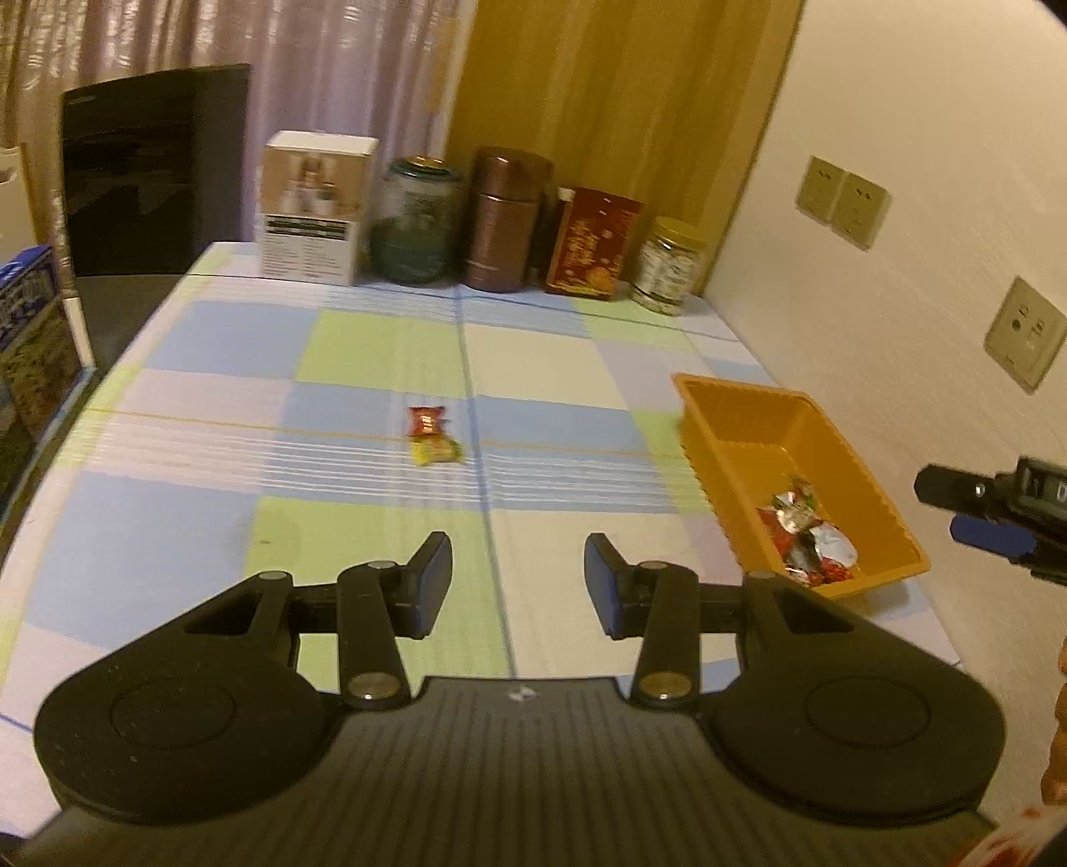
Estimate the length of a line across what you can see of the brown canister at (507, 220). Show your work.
Physical span ~ 8.5 cm
Edges: (472, 214), (534, 226)
Span in the image = sqrt((534 - 472)**2 + (226 - 214)**2) = 63 px
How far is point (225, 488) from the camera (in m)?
0.334
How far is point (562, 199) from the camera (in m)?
0.652
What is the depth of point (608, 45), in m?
0.559
